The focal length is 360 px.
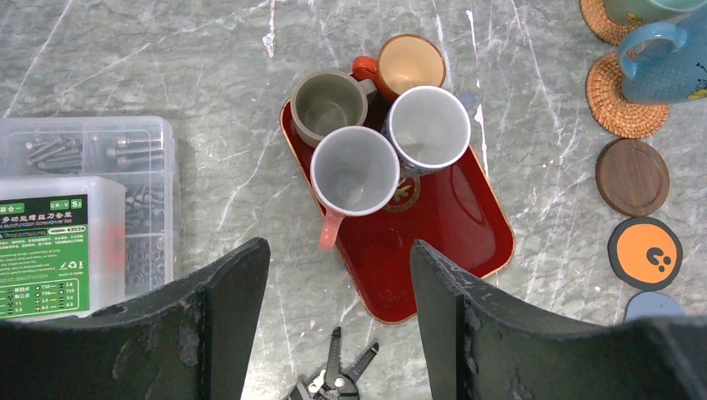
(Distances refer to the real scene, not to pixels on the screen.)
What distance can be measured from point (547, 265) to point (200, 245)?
35.6cm

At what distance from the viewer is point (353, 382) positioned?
33.8cm

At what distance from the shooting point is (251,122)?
359 millimetres

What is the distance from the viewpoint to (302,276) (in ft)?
1.140

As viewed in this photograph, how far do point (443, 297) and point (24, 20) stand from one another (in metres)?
0.463

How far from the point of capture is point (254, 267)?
0.128 meters

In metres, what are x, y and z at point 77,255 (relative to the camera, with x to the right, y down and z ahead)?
(-0.188, 0.036, 0.244)

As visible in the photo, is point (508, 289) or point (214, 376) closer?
point (214, 376)

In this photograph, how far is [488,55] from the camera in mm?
406

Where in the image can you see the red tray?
[450, 250]

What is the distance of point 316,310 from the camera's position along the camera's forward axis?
345mm

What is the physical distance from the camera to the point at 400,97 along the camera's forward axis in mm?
285

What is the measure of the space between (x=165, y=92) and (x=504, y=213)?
368 mm

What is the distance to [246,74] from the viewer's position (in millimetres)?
365

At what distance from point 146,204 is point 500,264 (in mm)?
330

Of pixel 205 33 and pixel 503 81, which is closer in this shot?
pixel 205 33

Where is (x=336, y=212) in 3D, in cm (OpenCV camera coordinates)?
(-1.2, 0.7, 27.1)

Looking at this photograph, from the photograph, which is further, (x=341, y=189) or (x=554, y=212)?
(x=554, y=212)
